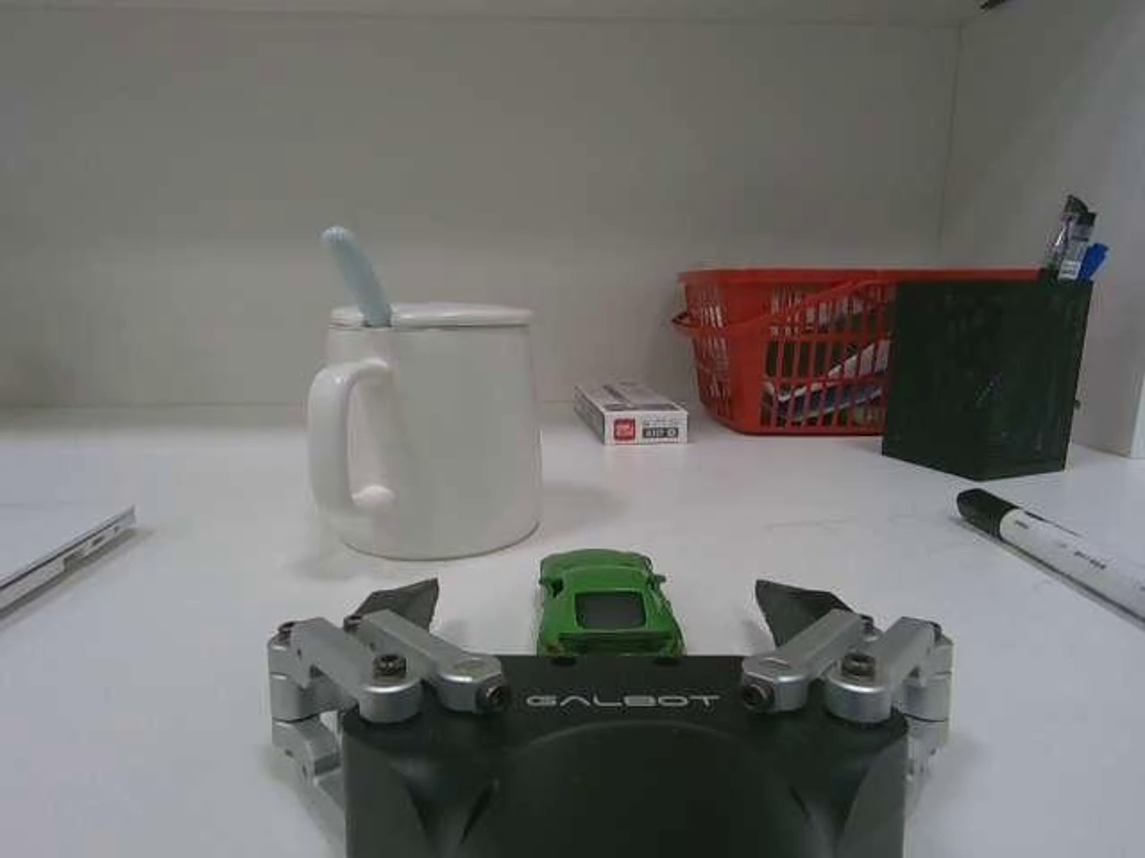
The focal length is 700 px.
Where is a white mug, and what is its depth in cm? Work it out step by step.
Pixel: (423, 406)
Edges: (424, 304), (424, 558)
Apparent size = 558 - 304 = 254 px
Actual size: about 9.7 cm
Distance from the camera = focal length * actual size / apparent size = 700 * 9.7 / 254 = 26.7 cm
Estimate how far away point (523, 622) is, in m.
0.223
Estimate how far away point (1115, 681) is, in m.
0.189
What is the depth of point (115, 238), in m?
0.593
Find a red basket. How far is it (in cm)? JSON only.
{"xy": [789, 340], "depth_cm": 46.8}
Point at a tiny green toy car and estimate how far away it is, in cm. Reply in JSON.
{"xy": [605, 606], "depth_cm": 19.7}
